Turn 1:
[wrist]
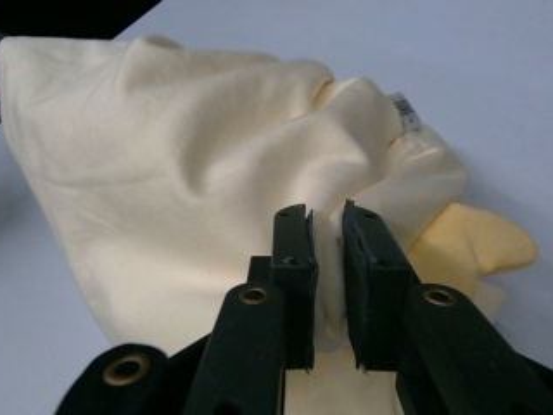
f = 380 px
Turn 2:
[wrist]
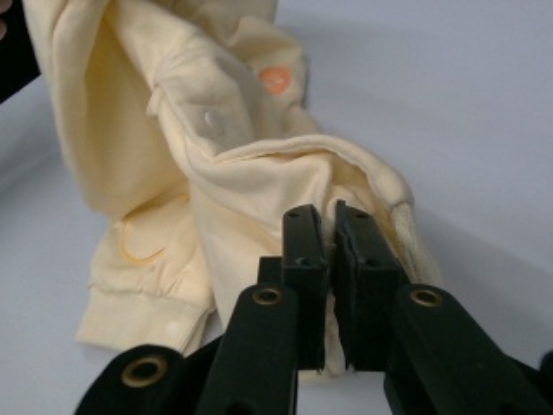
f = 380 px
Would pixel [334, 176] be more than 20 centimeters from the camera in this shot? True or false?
false

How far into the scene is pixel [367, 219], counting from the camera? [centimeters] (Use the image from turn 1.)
about 9.3 centimeters

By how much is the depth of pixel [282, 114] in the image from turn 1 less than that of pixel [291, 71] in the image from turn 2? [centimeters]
13.7 centimeters

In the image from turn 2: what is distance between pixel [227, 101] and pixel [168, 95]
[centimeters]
about 2.5 centimeters

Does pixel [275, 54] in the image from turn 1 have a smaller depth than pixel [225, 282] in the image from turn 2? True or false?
false

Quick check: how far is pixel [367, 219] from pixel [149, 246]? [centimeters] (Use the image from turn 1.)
about 9.3 centimeters

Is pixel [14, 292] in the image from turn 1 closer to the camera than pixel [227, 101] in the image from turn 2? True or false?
false

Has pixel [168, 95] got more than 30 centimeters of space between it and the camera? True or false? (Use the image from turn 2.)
false

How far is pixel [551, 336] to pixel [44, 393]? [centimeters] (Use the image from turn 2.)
about 26.0 centimeters

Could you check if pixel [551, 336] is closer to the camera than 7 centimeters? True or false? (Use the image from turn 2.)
false

